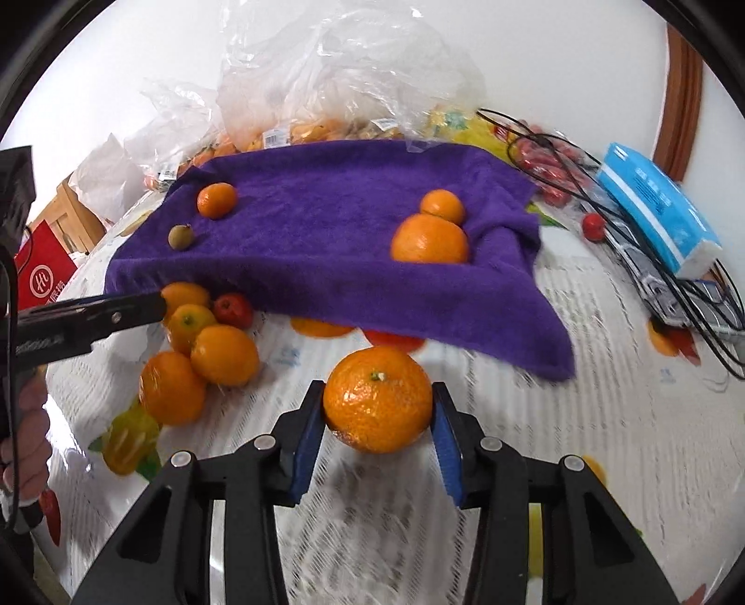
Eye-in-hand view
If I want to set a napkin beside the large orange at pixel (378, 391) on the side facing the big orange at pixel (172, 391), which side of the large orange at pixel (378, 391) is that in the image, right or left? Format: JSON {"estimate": "left"}
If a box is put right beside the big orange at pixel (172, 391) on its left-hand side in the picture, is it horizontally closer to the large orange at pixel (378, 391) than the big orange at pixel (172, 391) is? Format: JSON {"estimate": "no"}
